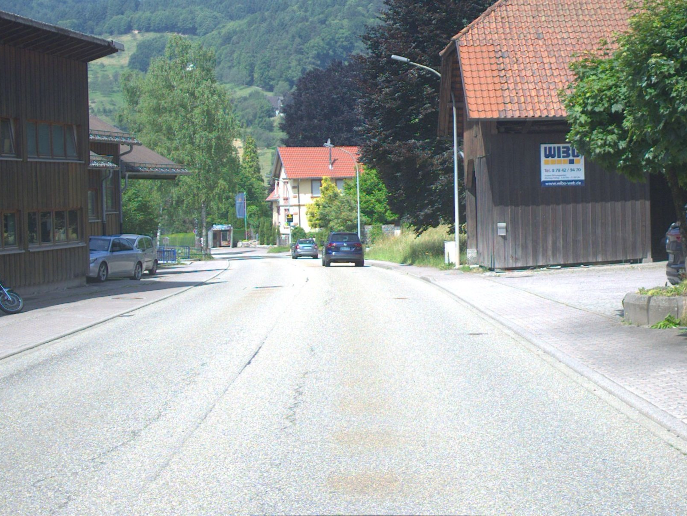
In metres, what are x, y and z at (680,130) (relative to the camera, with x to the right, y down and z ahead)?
(3.64, -1.37, 15.82)

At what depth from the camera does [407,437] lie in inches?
430

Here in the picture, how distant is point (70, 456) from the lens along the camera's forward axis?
33.4ft

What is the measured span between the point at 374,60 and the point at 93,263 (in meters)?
20.9

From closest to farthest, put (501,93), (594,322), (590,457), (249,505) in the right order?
(249,505) → (590,457) → (594,322) → (501,93)

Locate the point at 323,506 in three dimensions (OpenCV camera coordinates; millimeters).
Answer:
(-109, 1366, 8166)

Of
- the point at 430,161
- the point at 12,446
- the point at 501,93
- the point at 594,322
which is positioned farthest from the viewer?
the point at 430,161

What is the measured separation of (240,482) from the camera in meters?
8.97

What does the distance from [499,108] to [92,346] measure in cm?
2370

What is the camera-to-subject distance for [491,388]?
14.5 metres

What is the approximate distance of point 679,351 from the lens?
670 inches

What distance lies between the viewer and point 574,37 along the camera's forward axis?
4540 cm

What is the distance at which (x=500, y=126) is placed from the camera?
44.3m

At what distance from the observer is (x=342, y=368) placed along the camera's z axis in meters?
16.4

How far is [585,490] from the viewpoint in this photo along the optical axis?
8.69m

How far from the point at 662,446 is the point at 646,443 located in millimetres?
147

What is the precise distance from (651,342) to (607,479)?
958cm

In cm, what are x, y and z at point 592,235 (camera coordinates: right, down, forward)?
(746, -67, 4397)

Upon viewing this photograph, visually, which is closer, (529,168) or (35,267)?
(35,267)

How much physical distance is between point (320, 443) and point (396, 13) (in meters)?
52.2

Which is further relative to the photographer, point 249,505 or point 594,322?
point 594,322

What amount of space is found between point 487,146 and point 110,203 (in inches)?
530

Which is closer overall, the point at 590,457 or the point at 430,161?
the point at 590,457
